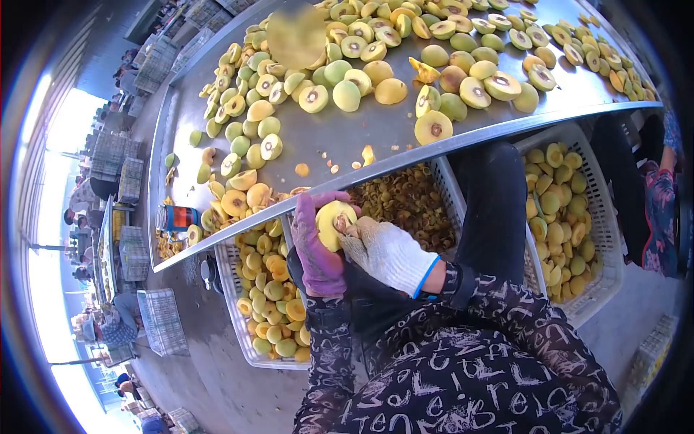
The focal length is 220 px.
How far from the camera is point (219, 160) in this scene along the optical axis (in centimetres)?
53.8

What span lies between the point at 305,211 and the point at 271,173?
0.270 meters

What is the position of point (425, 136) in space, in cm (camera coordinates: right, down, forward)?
(11.8, -14.4, 33.4)

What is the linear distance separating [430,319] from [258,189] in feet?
1.364

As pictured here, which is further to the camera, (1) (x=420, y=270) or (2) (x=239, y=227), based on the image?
(2) (x=239, y=227)

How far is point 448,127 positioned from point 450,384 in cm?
35.9

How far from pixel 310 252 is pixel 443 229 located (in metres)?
0.515

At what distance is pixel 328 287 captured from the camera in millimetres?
285

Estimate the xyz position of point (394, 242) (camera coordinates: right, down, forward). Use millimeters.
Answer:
(48, 22, 263)

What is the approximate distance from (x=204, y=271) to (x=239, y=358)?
63.3 cm

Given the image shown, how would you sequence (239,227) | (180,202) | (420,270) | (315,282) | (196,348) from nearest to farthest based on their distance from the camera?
(420,270) < (315,282) < (239,227) < (180,202) < (196,348)

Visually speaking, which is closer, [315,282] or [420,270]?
[420,270]

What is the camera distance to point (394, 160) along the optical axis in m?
0.327

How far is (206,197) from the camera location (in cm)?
55.9

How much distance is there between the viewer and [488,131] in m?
0.278

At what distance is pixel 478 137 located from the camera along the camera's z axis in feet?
0.939

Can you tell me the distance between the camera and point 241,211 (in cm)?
46.8

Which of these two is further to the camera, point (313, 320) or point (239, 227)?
point (239, 227)

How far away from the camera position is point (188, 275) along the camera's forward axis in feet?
3.550

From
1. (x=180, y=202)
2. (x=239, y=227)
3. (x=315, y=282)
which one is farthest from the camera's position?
(x=180, y=202)

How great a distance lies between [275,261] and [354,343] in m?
0.412

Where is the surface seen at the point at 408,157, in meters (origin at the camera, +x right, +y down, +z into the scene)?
(0.081, -0.100, 0.319)

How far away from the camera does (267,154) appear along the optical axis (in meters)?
0.440
